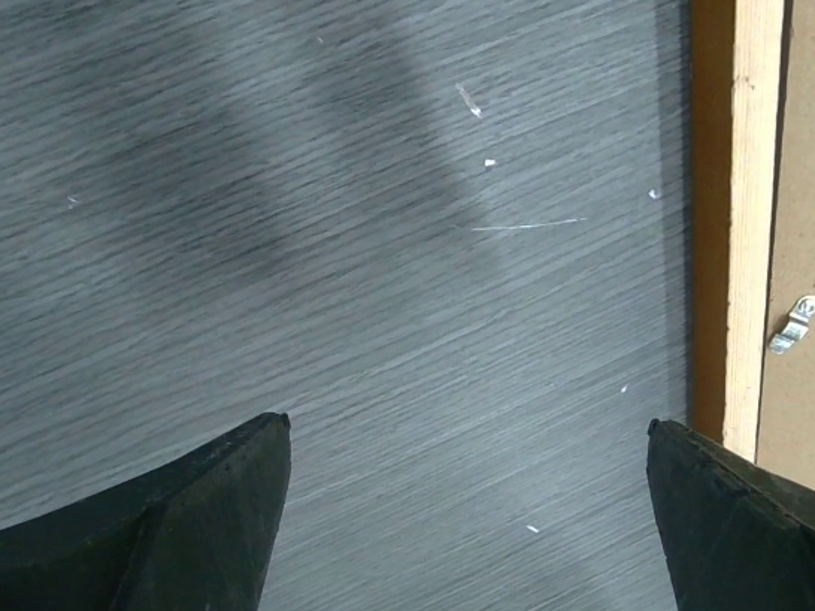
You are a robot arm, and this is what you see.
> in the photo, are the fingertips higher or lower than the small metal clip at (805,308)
Lower.
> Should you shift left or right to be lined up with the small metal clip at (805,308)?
Right.
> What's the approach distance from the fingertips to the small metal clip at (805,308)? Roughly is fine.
Approximately 8cm.
